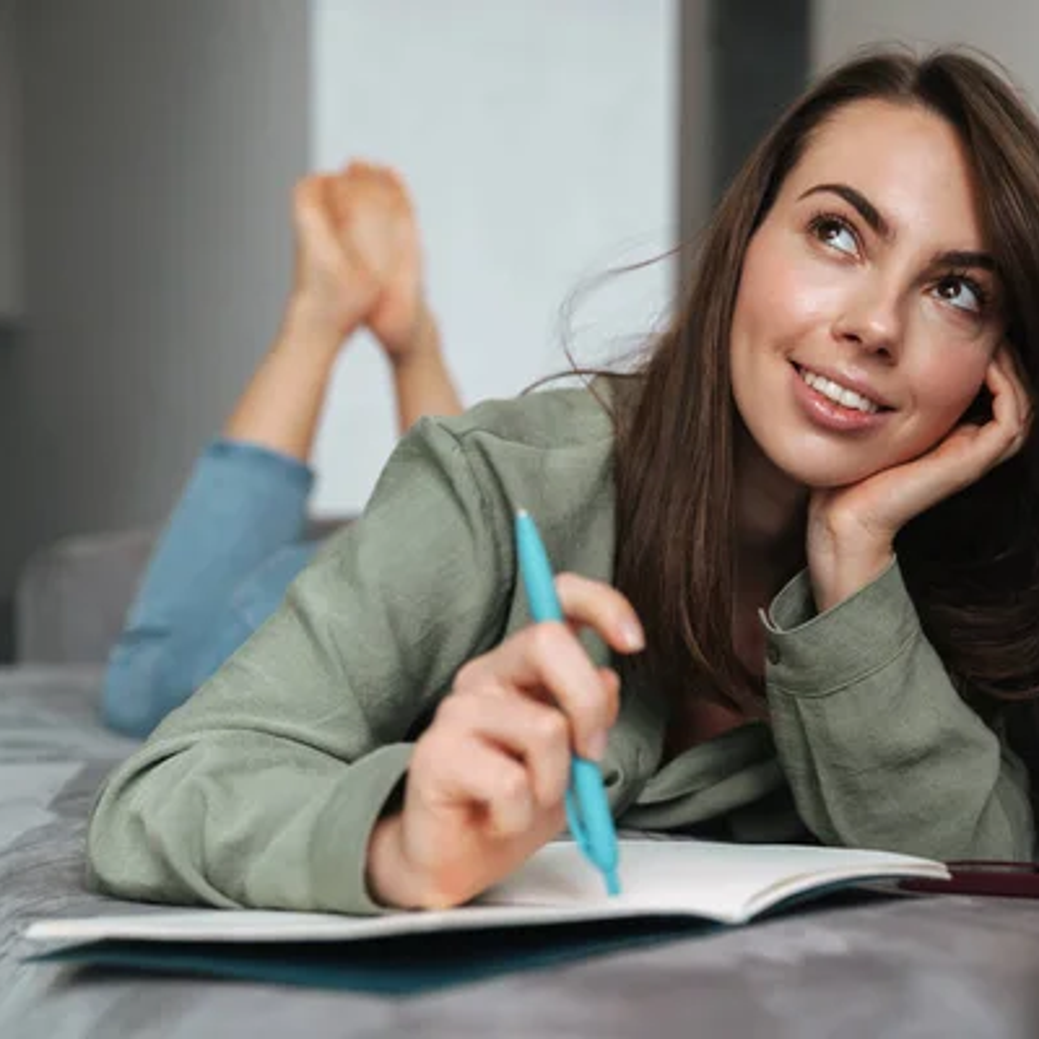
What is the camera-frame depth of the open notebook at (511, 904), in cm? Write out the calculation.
Opposite edges: (42, 921), (895, 880)
Actual size across the view ≈ 33.6 cm
Apparent size = √((895 − 42)² + (921 − 880)²) = 854 px
Focal length ≈ 1770 px
Distance from the camera = focal length × actual size / apparent size = 1770 × 33.6 / 854 = 69.6 cm
